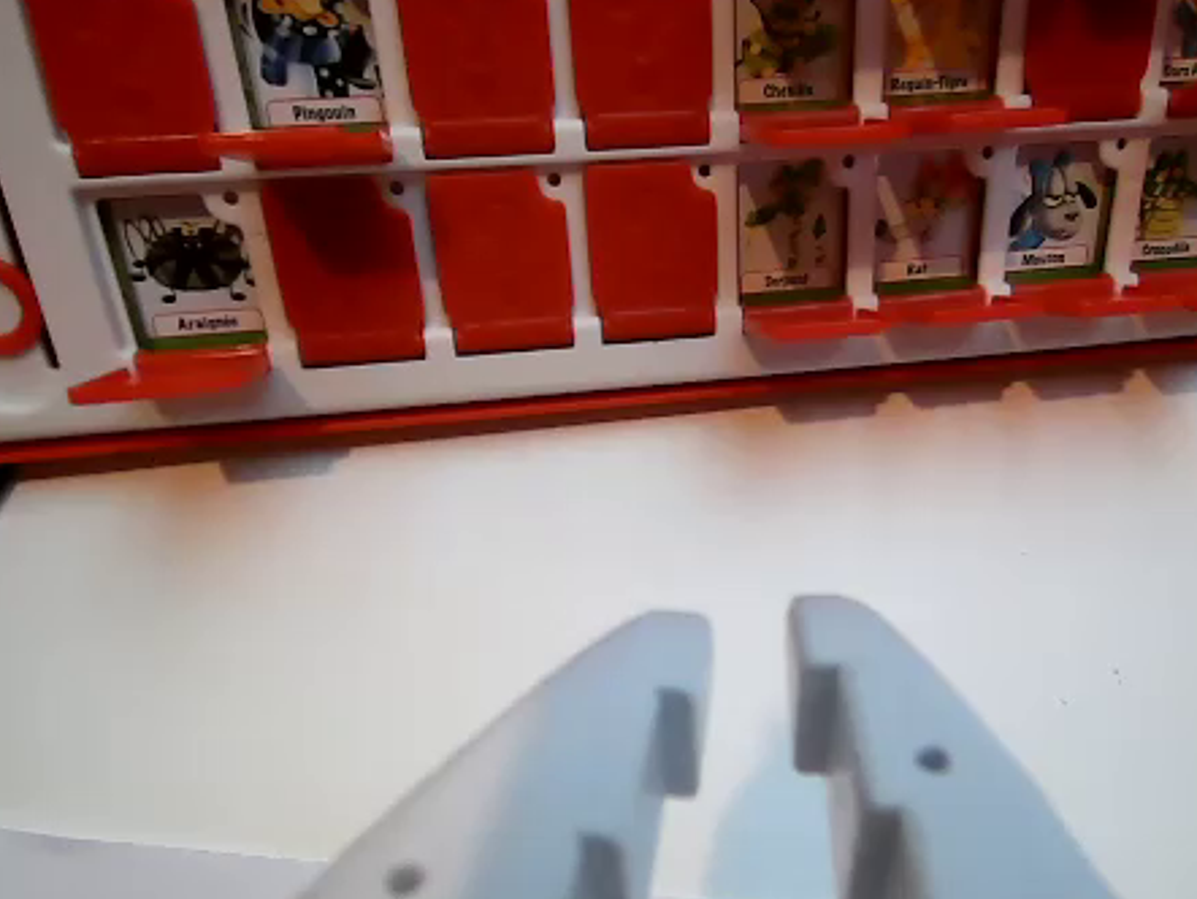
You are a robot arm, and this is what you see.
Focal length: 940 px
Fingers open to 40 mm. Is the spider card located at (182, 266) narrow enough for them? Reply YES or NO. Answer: YES
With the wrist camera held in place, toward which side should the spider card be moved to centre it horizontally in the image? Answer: Right
